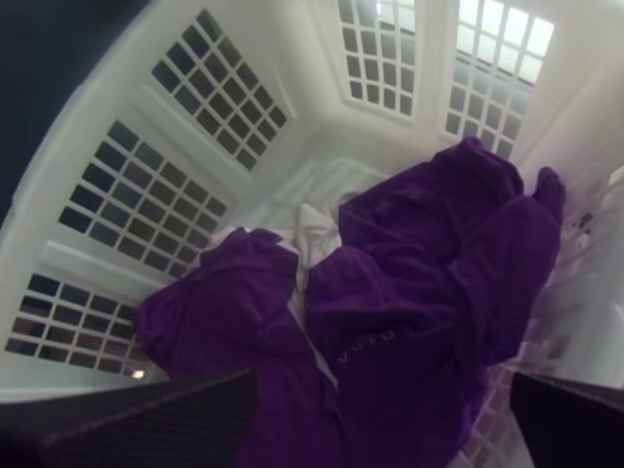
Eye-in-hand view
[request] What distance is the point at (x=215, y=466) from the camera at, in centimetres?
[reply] Maybe 8.8 cm.
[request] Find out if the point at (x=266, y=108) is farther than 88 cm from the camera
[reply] No.
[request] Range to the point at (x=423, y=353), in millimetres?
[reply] Approximately 337 mm.
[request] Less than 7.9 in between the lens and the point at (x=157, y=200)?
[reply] No.
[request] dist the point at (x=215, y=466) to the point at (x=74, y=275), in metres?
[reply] Close to 0.332 m.
